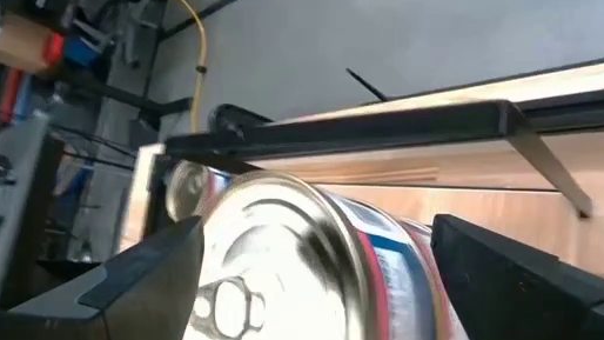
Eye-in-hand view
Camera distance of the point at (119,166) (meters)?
2.459

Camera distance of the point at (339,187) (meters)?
0.364

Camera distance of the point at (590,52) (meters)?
0.918

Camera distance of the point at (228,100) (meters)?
1.933

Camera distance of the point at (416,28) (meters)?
1.263

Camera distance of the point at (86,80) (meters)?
2.223

